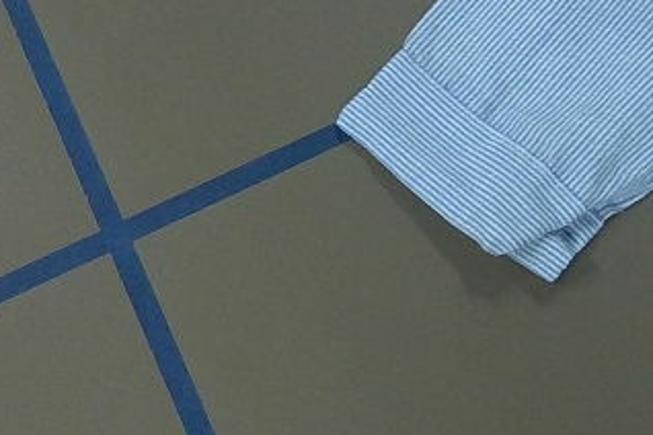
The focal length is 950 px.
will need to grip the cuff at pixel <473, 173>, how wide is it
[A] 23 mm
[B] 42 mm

B

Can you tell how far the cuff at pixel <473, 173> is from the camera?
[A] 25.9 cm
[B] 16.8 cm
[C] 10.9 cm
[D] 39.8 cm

D

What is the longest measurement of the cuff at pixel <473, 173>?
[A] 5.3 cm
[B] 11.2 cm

B

